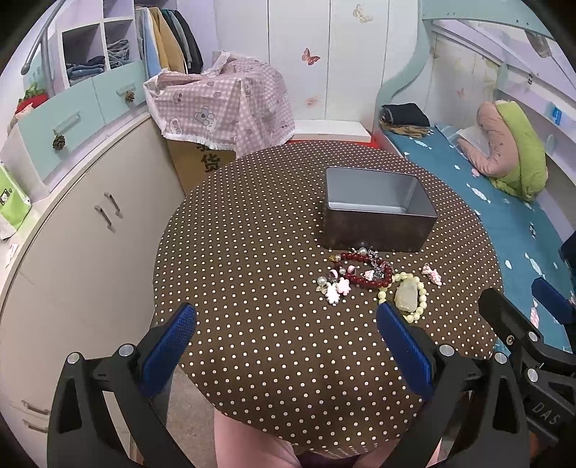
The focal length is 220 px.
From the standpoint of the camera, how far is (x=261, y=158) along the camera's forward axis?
460 millimetres

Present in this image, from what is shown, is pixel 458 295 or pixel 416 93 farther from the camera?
pixel 416 93

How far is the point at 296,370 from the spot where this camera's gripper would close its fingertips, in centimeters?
11.1

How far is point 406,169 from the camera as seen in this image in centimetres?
42.5

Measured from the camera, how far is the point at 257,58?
1.124 meters

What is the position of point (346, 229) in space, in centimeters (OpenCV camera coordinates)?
(6.8, -1.5, 26.1)

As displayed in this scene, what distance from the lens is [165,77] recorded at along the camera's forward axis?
698mm

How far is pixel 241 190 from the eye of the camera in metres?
0.385

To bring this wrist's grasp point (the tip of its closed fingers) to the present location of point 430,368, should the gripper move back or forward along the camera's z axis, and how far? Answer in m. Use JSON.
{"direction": "back", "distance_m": 0.074}

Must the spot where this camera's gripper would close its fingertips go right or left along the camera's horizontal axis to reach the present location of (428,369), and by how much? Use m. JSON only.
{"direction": "right", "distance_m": 0.048}

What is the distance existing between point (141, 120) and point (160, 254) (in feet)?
2.717

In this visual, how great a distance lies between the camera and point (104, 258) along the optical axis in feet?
1.895

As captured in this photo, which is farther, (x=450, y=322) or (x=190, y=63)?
(x=190, y=63)

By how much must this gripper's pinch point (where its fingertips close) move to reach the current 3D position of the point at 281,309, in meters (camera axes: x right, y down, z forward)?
(-0.009, 0.041, 0.107)

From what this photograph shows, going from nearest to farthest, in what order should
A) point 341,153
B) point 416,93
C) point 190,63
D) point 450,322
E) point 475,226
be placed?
point 450,322 < point 475,226 < point 341,153 < point 190,63 < point 416,93

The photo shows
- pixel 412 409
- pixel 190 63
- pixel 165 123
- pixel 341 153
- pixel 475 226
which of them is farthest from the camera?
pixel 190 63

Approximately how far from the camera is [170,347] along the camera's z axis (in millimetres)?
76

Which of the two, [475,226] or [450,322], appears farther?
[475,226]

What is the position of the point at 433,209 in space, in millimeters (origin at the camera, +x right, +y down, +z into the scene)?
(183, -40, 239)

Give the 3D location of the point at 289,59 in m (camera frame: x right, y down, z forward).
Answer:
(0.002, -1.240, 1.143)

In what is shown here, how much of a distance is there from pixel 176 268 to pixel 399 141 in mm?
1392

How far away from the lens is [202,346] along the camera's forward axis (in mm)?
209

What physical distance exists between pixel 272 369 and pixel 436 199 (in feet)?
1.314

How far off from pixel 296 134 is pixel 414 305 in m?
1.335

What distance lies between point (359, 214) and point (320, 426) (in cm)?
22.7

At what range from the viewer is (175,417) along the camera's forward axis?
2.092 ft

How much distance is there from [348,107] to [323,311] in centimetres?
164.0
